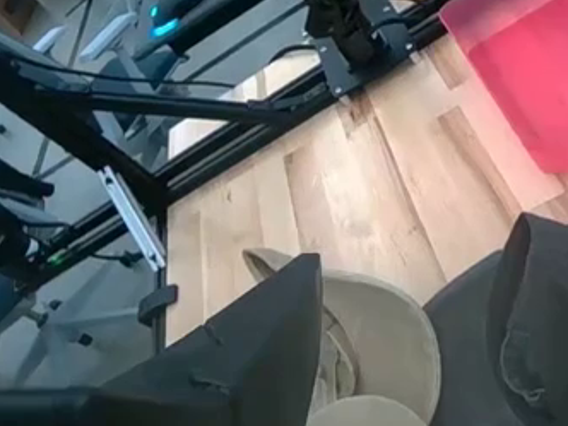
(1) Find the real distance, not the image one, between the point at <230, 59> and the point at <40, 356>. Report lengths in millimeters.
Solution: 1414
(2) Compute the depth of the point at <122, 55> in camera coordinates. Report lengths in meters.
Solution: 2.09
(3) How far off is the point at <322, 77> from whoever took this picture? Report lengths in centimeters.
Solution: 78
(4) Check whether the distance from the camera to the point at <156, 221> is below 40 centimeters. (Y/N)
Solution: N.
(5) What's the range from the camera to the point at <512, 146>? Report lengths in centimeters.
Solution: 54
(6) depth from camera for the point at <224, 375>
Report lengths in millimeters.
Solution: 63
